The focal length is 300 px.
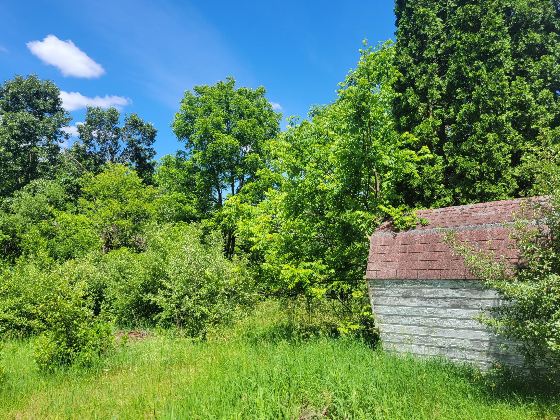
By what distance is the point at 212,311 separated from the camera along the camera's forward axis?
8505 mm

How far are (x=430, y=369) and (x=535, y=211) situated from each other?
278cm

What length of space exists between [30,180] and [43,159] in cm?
233

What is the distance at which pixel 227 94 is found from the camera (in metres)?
18.2

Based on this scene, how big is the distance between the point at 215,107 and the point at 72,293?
13248 mm

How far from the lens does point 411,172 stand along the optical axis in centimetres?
686

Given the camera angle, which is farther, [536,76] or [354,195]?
[536,76]

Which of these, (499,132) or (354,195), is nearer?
(354,195)

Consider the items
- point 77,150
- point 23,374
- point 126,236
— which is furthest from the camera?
point 77,150

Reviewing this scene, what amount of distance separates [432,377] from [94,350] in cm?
643

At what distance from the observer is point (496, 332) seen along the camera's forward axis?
415cm

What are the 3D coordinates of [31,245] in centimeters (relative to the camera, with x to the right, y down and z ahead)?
(-1164, 165, 1427)

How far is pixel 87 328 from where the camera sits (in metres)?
6.34

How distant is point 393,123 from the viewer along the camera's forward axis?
22.2 ft

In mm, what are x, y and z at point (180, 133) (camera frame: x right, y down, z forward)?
(-6098, -4738, 18525)

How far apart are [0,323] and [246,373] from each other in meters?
9.42

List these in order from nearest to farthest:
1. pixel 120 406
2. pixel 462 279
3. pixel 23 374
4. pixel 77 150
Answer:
pixel 120 406
pixel 462 279
pixel 23 374
pixel 77 150

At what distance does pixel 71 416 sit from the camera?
4.12 m

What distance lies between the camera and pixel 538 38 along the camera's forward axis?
413 inches

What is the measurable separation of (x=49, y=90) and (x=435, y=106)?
31933 mm

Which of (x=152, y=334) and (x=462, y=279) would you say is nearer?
(x=462, y=279)

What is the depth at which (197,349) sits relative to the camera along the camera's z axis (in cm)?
670

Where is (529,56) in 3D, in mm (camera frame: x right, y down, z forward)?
(9380, -5741, 11028)
